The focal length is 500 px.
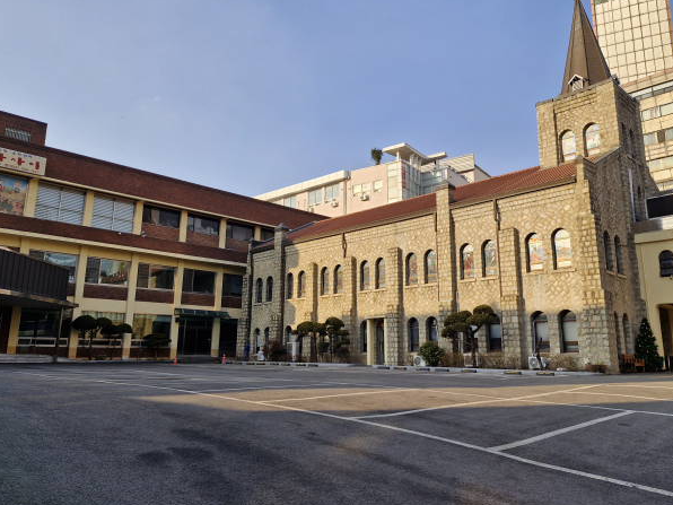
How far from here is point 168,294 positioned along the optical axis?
39150mm

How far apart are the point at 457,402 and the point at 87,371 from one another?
1457 cm

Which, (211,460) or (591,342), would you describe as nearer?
(211,460)

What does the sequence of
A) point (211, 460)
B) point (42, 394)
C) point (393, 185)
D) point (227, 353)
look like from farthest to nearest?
1. point (393, 185)
2. point (227, 353)
3. point (42, 394)
4. point (211, 460)

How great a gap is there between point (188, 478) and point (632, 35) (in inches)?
3141

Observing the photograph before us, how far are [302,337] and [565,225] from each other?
18.6 meters

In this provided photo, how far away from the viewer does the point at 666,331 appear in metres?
26.8

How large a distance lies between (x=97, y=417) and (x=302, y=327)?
2625 cm

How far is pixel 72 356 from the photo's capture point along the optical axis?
33.6 m

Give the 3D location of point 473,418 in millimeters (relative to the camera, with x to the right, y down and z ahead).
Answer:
(2341, 2827, 8564)

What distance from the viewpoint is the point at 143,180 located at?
125 ft

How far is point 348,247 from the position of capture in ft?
112

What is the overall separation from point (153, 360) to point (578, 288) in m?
29.1

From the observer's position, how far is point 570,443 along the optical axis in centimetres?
708

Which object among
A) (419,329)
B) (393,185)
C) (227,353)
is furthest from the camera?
(393,185)

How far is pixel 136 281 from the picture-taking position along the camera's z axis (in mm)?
37423

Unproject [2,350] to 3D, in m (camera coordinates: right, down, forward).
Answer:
(-20.54, 6.04, 31.11)

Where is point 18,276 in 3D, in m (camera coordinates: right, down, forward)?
(-15.91, 1.18, 25.20)

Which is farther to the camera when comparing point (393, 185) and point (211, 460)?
point (393, 185)

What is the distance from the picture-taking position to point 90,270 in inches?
1395

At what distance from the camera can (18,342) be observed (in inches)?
1250

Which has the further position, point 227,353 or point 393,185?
point 393,185

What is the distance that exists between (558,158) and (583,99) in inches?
139
